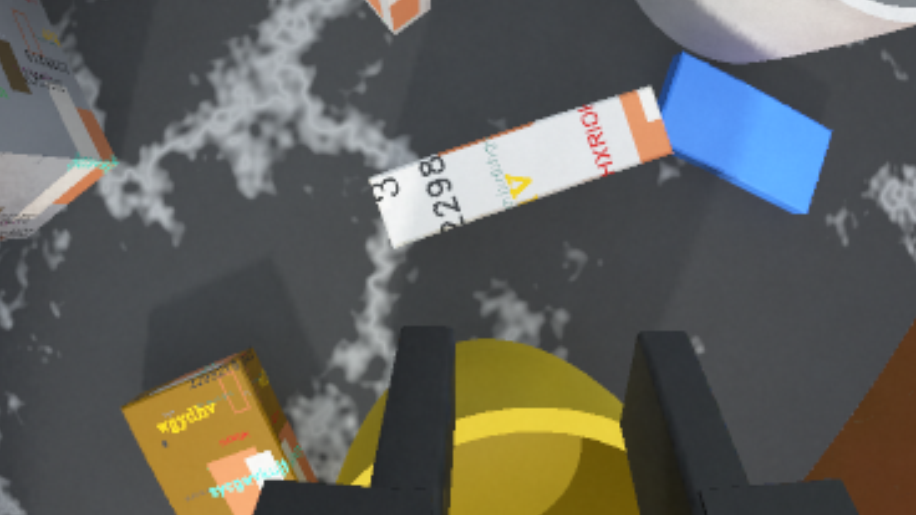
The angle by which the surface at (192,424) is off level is 0 degrees.
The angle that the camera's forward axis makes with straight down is 6 degrees.
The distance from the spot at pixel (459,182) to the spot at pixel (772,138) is 10.2 centimeters.
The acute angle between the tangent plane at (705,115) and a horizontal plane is 0 degrees.
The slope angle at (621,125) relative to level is 0 degrees.
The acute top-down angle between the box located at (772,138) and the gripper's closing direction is 19 degrees.
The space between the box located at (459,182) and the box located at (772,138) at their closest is 0.6 centimeters.
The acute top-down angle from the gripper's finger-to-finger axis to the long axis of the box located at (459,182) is 20 degrees.
